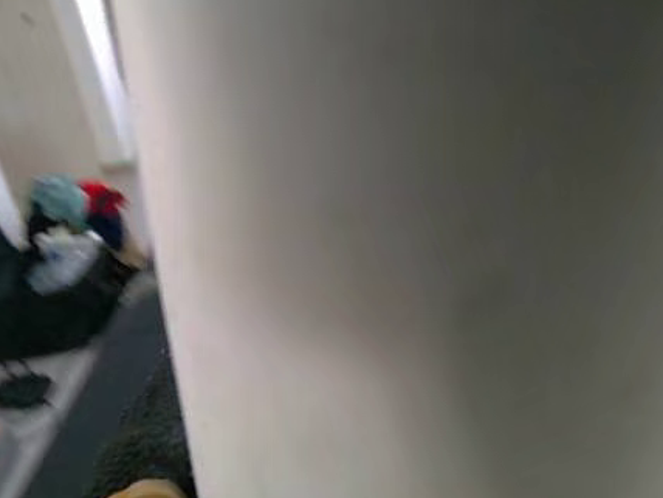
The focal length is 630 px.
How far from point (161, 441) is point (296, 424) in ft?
0.07

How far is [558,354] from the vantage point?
5.5cm

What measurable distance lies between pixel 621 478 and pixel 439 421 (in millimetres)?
19

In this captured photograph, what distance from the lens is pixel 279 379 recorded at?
5.8 cm

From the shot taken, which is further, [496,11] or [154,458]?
[154,458]

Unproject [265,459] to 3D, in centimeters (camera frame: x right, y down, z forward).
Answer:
(-0.6, 2.1, 6.1)

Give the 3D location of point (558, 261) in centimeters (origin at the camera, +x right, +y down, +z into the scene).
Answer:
(1.9, 0.1, 5.3)

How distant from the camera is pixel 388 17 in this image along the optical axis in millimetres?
49

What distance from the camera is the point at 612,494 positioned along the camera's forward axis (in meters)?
0.06

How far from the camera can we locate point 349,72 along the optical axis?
5.1 cm

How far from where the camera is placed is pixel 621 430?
0.191 feet

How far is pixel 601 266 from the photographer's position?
0.174ft

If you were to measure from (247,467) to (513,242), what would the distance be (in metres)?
0.03

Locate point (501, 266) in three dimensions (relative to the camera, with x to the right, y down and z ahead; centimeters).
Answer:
(1.4, 0.1, 5.3)

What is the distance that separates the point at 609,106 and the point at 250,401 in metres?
0.04

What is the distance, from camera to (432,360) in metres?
0.06

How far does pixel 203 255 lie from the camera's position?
5.8 centimetres

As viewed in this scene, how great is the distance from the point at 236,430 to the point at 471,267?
0.093 feet
